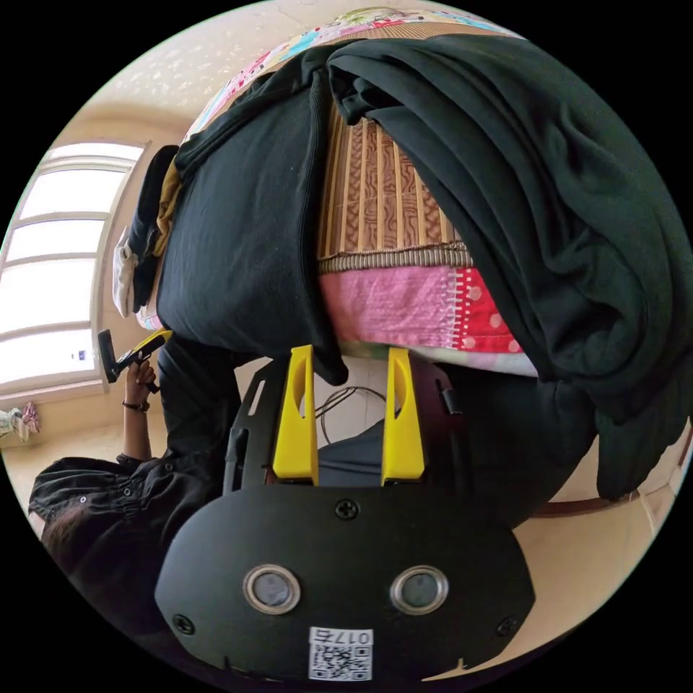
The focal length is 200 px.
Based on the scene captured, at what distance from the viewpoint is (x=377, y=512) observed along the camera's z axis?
4.3cm

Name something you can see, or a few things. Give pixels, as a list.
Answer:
- shirt (239, 239)

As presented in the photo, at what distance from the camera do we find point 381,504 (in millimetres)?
45
